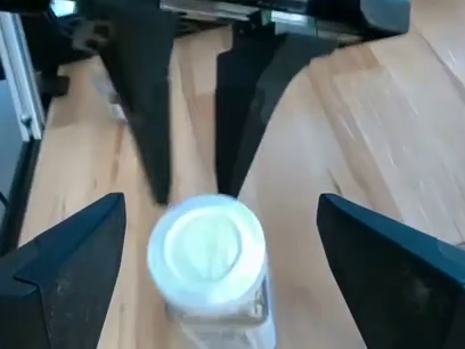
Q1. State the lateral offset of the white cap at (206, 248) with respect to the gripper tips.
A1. left: 4 mm

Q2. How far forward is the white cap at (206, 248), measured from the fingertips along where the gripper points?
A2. around 18 mm

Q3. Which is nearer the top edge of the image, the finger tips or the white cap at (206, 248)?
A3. the finger tips

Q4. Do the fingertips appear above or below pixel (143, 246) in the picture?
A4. above

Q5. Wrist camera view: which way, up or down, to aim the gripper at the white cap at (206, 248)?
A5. down

